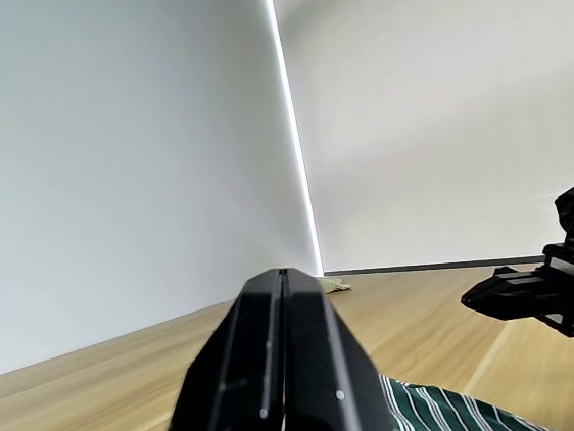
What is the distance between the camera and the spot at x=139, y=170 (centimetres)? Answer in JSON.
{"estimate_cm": 74.0}
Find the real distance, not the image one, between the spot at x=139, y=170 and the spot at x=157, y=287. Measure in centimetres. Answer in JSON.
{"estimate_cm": 28.8}
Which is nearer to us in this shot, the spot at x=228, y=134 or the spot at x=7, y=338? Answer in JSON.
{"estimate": "spot at x=7, y=338"}
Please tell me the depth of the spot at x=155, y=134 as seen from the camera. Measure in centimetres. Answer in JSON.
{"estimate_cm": 78.2}
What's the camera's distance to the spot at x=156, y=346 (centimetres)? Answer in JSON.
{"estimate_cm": 56.6}
